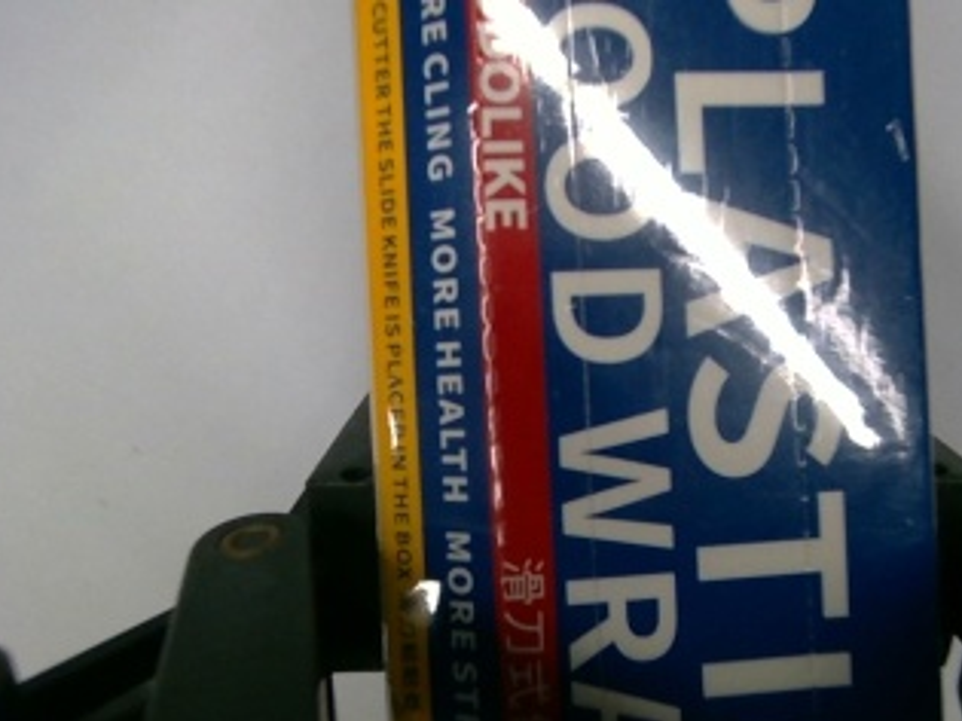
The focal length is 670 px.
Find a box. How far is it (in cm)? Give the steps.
Pixel: (652, 417)
Endpoints: (375, 376), (921, 355)
Apparent size = √((921 − 375)² + (376 − 355)²) = 546 px
True size ≈ 5.6 cm
Depth = focal length × true size / apparent size = 670 × 5.6 / 546 = 6.9 cm
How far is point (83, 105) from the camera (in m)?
0.151
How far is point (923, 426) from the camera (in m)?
0.067
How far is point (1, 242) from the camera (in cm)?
15.0
